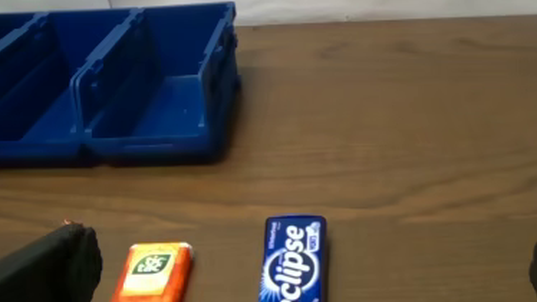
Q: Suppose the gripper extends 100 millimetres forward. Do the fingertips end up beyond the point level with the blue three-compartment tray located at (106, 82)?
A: No
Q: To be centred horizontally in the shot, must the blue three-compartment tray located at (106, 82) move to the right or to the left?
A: right
